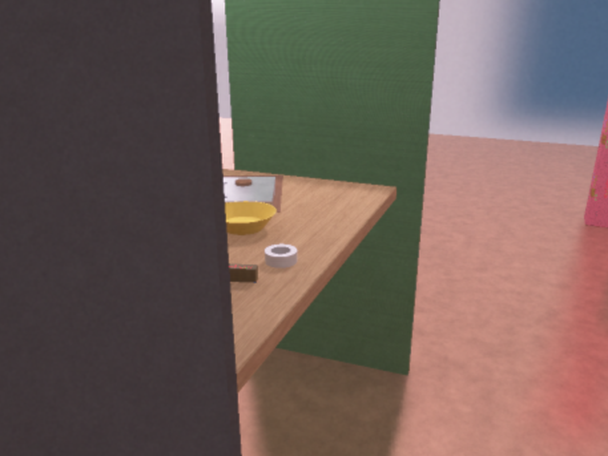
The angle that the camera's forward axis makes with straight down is 69°.
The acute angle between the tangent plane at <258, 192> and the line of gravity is 90°.
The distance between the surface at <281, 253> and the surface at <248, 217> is 18.4 centimetres.
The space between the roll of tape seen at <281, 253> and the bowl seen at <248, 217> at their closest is 8.3 centimetres.
